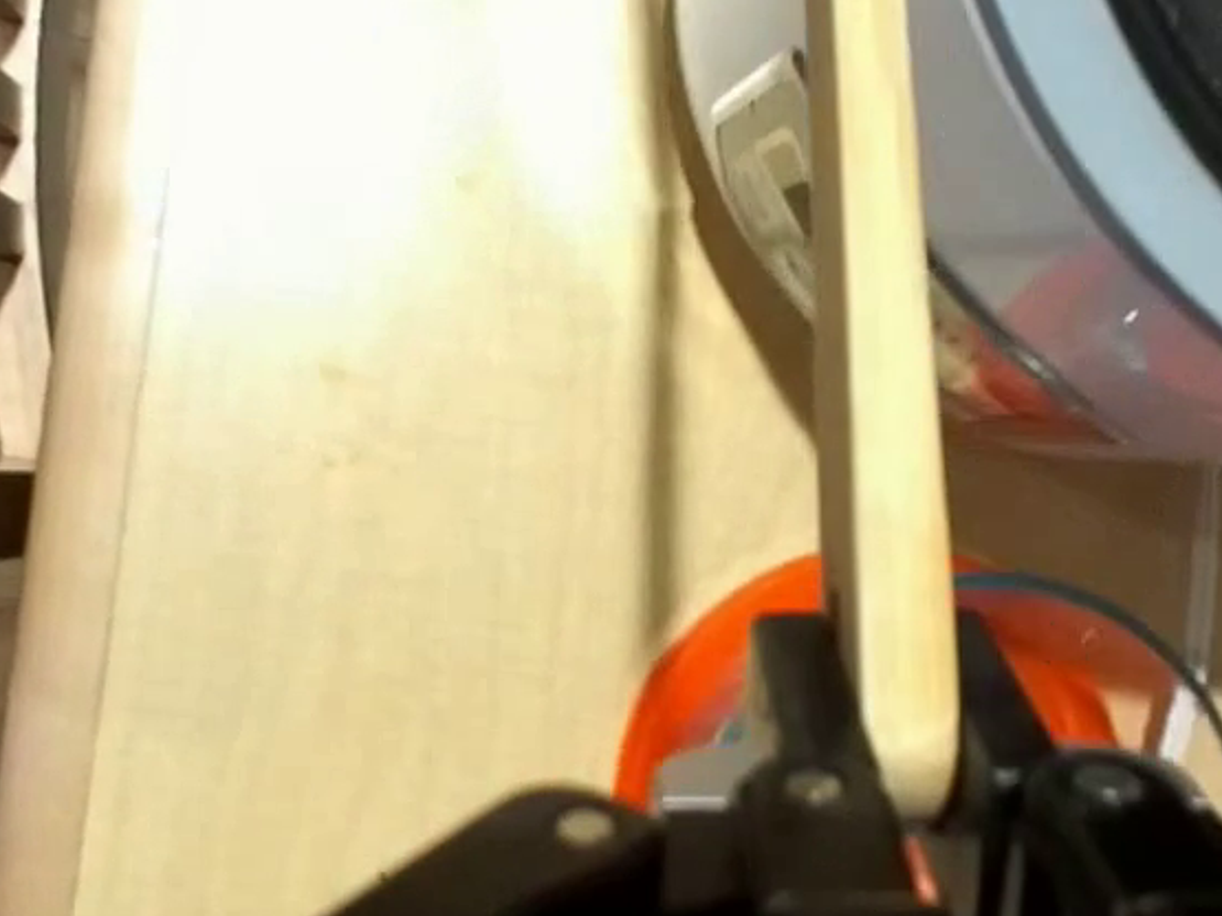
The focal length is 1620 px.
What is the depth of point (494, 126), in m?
0.468
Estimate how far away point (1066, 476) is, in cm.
50.8
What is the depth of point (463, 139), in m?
0.467
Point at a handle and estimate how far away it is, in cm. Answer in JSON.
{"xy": [875, 274], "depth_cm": 16.6}
